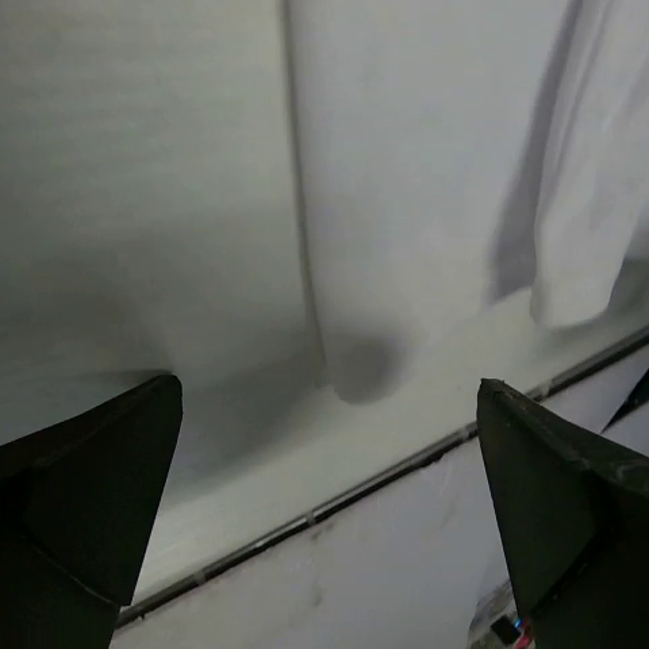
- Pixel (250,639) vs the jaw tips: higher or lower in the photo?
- lower
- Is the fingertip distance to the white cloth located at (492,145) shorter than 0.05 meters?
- no
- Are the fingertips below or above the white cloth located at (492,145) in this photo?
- below
